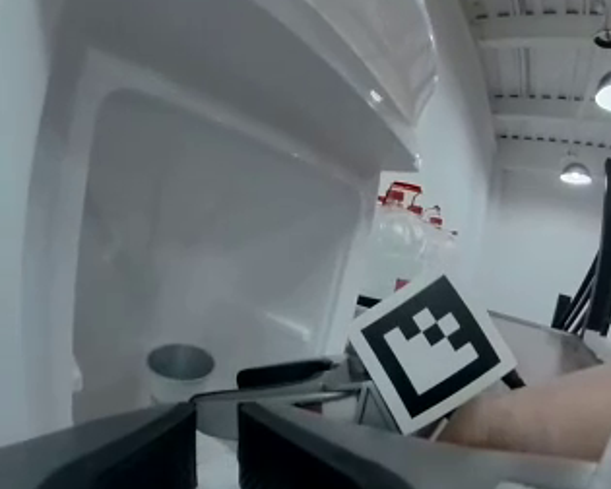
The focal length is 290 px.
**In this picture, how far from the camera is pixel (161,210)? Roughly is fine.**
I'd estimate 28 centimetres.

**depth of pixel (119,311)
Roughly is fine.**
Somewhere near 25 centimetres.

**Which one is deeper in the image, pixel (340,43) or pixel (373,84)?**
Pixel (373,84).

